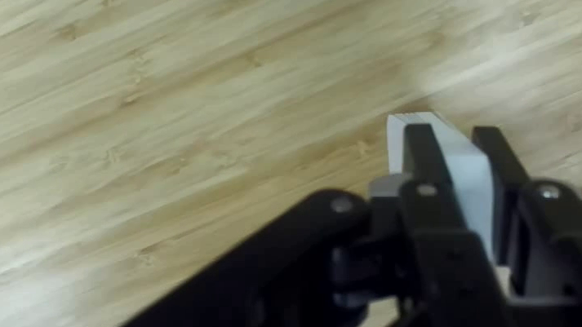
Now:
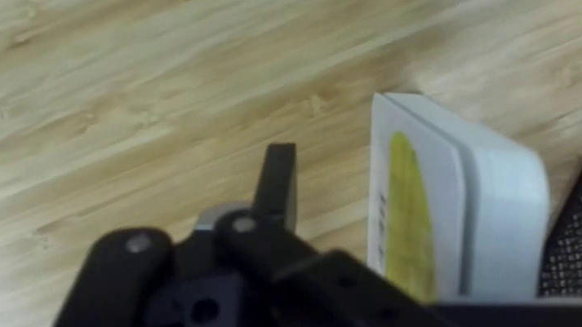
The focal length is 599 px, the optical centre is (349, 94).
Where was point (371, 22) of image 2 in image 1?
[406, 81]
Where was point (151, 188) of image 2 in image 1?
[230, 217]
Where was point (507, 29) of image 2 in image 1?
[519, 85]
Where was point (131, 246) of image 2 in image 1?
on the gripper
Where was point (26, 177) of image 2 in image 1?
[133, 208]
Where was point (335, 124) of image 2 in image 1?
[377, 164]
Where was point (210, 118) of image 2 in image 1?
[276, 160]
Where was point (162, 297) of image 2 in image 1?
on the gripper
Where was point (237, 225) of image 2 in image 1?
on the gripper
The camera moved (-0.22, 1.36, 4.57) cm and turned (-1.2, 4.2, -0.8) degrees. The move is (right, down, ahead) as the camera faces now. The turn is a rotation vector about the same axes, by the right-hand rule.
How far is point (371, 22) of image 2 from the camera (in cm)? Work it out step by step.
In image 1: (406, 81)
Lens distortion: small
Corrected for the turn = (406, 81) rotated by (1.2, -4.2, 0.8) degrees = (362, 69)
Disparity in y = 69 − 22 = 47 px
Pixels from centre = 69 − 94 = -25 px
Depth = (focal length × move down − pixels from centre × move ahead) / disparity = (599 × 1.36 − (-25) × 4.57) / 47 = (814.64 − (-114.25)) / 47 = 928.89 / 47 = 19.8 cm
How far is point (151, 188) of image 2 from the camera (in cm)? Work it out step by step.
In image 1: (230, 217)
Lens distortion: small
Corrected for the turn = (230, 217) rotated by (1.2, -4.2, 0.8) degrees = (183, 204)
Disparity in x = 183 − 151 = 32 px
Pixels from centre = 183 − 349 = -166 px
Depth = (focal length × move right − pixels from centre × move ahead) / disparity = (599 × (-0.22) − (-166) × 4.57) / 32 = (-131.78 − (-758.62)) / 32 = 626.84 / 32 = 19.6 cm
